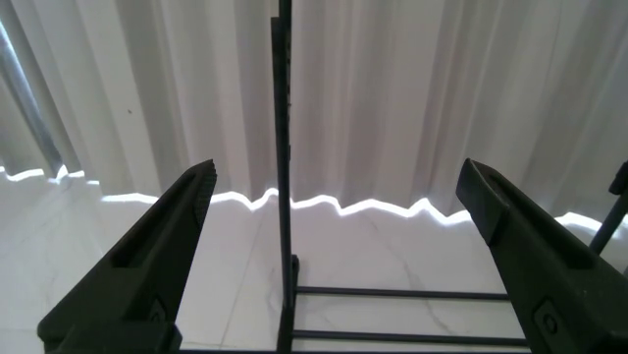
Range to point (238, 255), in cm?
105.3
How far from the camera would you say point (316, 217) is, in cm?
121.7
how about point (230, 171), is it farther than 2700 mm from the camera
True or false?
false
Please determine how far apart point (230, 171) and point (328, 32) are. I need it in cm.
60.0
